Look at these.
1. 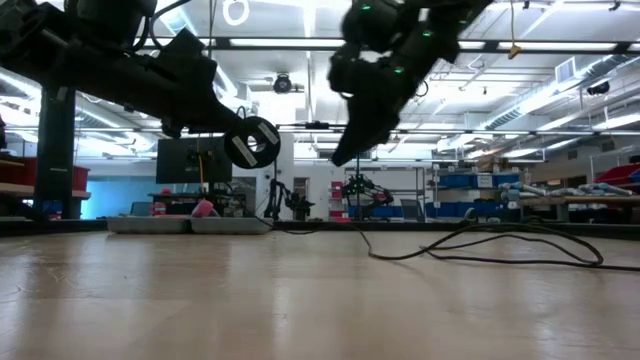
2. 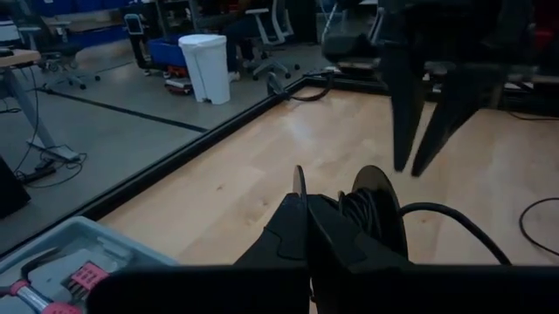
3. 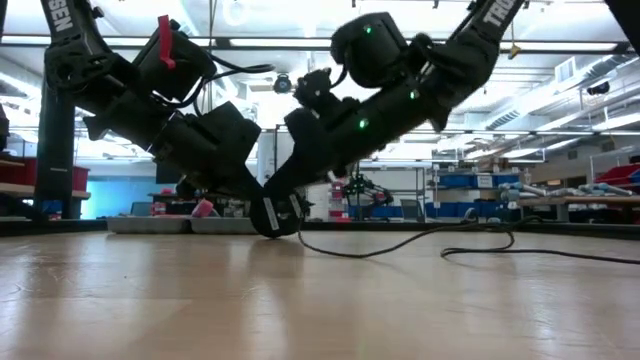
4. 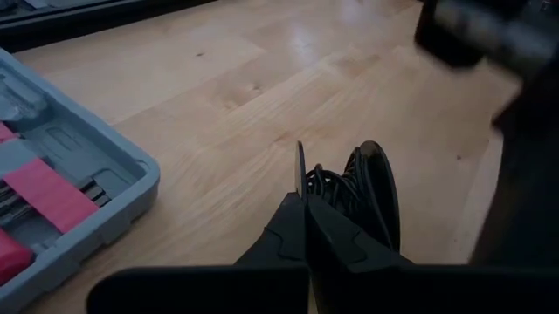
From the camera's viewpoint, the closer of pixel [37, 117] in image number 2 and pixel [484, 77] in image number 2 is pixel [484, 77] in image number 2.
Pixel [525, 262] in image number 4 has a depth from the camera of 81 millimetres.
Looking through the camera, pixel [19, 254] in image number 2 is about 263 millimetres away.
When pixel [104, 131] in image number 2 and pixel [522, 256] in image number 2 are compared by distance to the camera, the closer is pixel [522, 256] in image number 2.
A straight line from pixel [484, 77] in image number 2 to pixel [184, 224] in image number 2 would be 304 millimetres long.
